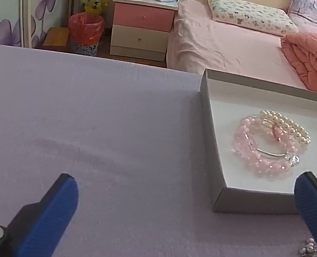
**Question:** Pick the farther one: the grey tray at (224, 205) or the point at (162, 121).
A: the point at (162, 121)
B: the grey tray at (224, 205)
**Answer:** A: the point at (162, 121)

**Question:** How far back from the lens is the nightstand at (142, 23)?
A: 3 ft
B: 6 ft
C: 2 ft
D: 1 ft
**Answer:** B: 6 ft

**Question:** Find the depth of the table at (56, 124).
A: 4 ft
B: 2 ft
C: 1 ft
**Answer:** C: 1 ft

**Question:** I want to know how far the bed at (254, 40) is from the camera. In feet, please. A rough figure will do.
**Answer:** 5 ft

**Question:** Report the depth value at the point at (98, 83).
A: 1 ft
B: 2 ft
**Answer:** A: 1 ft

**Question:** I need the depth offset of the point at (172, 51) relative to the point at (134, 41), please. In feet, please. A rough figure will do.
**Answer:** -1 ft

